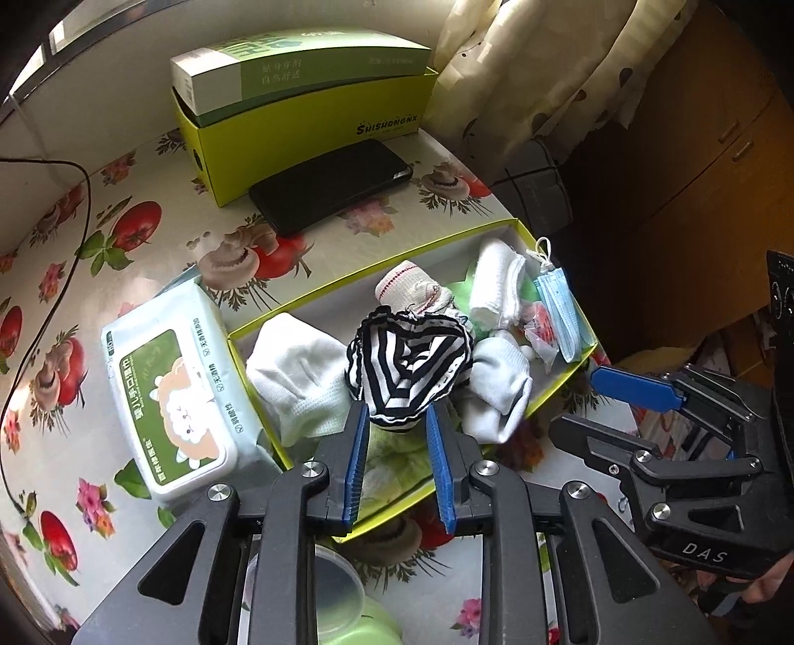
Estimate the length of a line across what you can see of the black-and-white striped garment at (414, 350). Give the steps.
Actual size: about 7.8 cm
Edges: (355, 397), (456, 319)
Size in pixels = sqrt((456 - 355)^2 + (397 - 319)^2) = 128 px
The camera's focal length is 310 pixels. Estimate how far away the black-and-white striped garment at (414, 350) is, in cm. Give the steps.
Depth = focal length * actual size / size in pixels = 310 * 7.8 / 128 = 18.9 cm
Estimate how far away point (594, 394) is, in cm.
27.2
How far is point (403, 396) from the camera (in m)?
0.163
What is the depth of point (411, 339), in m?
0.179
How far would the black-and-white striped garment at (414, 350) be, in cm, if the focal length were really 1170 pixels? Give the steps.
Depth = focal length * actual size / size in pixels = 1170 * 7.8 / 128 = 71.3 cm
